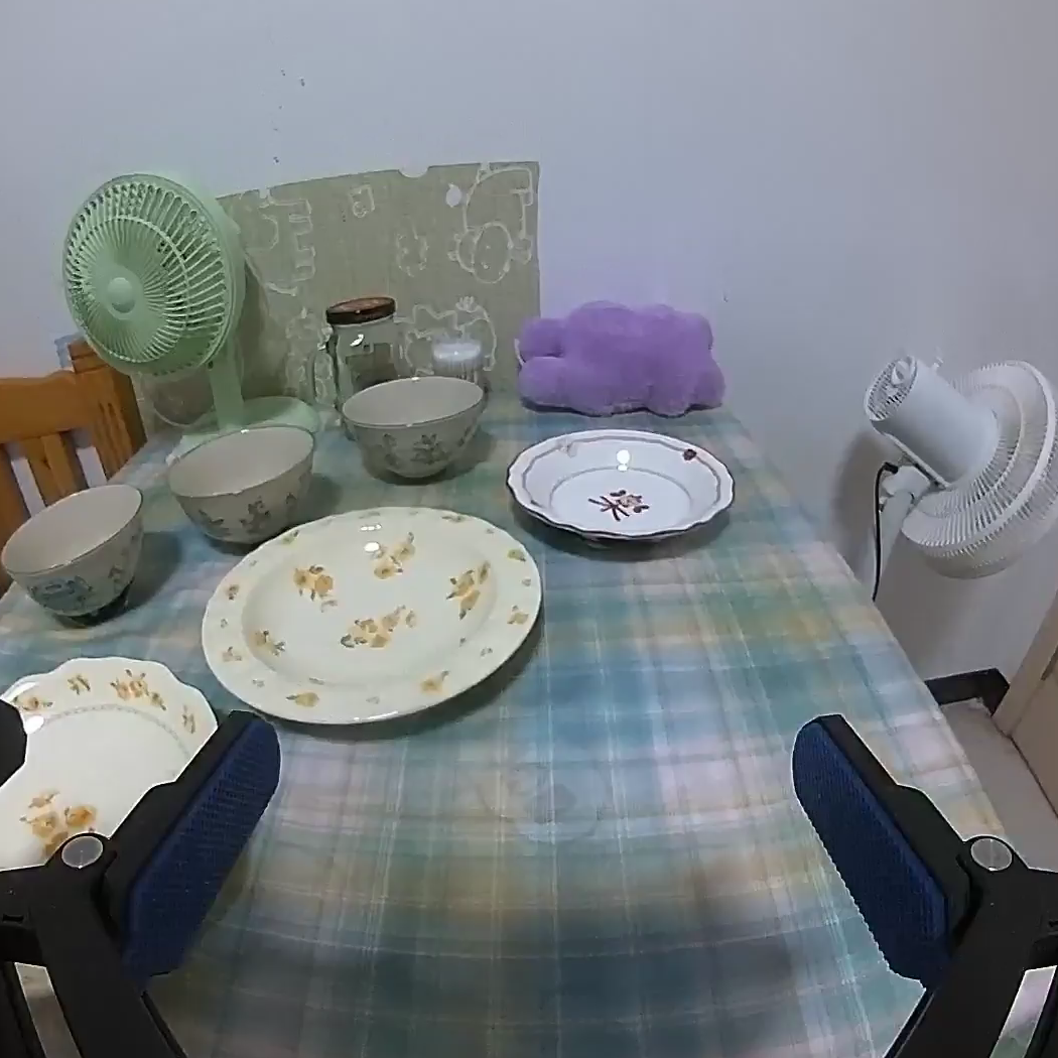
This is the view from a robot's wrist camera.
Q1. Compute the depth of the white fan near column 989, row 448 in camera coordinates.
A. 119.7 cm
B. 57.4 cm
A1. B

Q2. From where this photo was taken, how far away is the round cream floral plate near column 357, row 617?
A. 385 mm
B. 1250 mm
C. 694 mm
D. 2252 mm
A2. A

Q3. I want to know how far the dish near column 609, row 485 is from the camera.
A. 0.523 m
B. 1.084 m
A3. A

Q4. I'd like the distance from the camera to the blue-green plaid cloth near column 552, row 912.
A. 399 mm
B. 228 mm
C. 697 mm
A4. B

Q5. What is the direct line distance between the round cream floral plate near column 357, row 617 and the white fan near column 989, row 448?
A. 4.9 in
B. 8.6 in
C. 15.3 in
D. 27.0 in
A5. D

